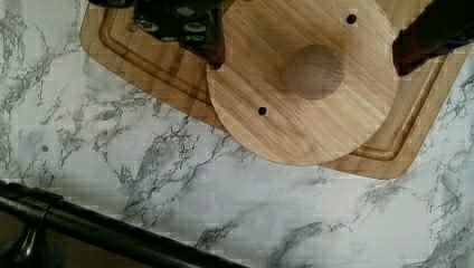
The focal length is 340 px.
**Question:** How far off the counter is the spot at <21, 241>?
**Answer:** 8.4 centimetres

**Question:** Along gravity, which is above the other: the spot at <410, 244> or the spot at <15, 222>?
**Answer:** The spot at <15, 222>

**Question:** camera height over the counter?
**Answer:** 30.4 centimetres

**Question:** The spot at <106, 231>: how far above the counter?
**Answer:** 8.4 centimetres

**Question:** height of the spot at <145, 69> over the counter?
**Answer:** 1.8 centimetres

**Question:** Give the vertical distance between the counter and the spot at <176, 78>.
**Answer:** 1.8 centimetres

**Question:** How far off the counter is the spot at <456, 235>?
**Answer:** 0.0 centimetres

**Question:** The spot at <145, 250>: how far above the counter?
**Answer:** 8.5 centimetres

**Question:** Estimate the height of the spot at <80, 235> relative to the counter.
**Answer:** 8.6 centimetres

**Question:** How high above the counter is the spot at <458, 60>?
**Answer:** 1.9 centimetres

